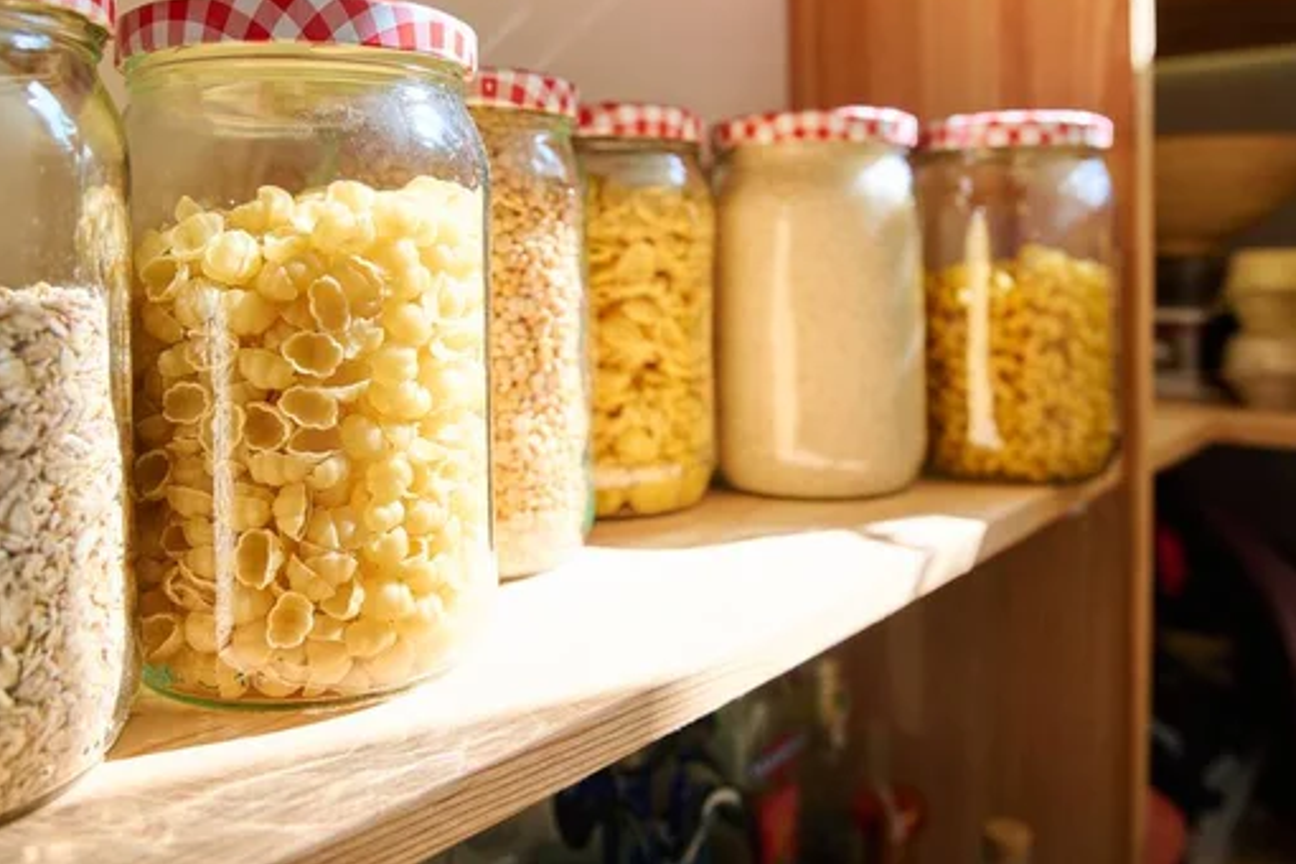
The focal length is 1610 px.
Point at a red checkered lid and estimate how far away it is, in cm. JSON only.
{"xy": [298, 24], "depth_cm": 37.8}
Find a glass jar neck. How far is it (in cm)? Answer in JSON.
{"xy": [288, 67], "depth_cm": 40.7}
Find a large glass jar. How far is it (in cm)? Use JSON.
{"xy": [308, 346], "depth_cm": 38.7}
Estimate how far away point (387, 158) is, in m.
0.417
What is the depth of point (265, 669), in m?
0.391
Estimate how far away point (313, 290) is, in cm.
38.8
